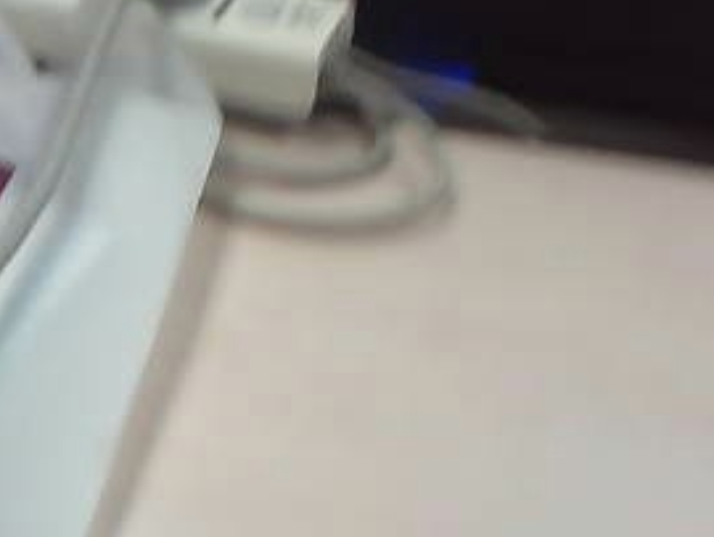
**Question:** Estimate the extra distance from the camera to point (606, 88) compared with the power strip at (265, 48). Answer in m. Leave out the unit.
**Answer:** 0.141

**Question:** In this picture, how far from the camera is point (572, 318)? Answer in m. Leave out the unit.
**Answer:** 0.425

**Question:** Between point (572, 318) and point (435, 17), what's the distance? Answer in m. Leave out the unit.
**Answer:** 0.247

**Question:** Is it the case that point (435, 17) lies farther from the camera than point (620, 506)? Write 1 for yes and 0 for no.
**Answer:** 1

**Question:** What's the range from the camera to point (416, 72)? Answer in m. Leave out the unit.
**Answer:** 0.615

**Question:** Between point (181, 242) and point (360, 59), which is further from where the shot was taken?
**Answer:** point (360, 59)

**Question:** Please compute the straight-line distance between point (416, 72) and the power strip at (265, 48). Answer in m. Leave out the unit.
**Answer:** 0.144

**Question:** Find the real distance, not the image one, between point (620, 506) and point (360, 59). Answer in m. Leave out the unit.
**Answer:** 0.309

